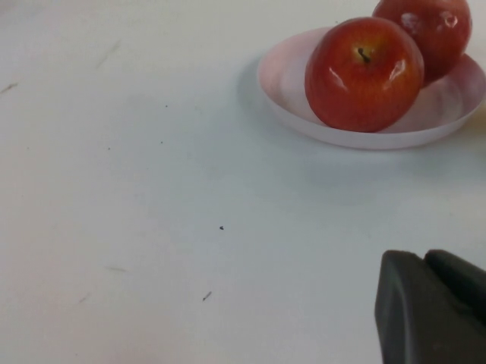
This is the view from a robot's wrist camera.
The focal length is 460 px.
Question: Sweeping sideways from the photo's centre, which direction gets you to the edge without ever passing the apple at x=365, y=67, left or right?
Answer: Left.

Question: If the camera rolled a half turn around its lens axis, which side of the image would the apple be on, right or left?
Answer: Left.

